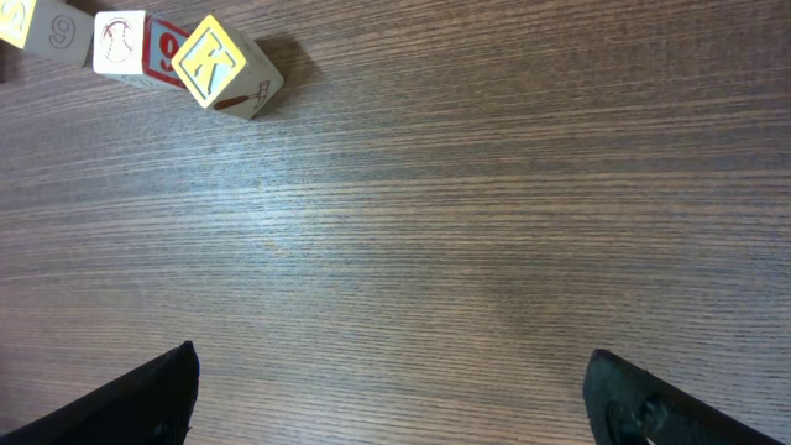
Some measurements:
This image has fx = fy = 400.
Query: Suppose the lens faces south horizontally: is the circle @ (x=116, y=31) more to the east or west of the image centre?
Result: east
Query: Swiping the circle @ (x=116, y=31) away from the gripper: right or left, from the camera's view?
Result: left
